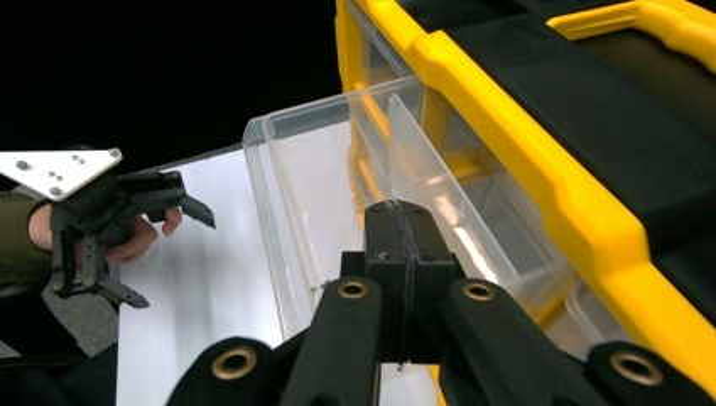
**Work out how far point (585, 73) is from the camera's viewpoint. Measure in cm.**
about 15 cm

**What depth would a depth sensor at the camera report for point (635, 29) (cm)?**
about 20 cm

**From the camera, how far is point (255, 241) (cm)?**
about 49 cm

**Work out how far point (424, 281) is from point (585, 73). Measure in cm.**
about 13 cm

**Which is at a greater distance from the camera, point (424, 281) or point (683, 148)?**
point (683, 148)

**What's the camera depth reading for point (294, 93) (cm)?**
about 116 cm

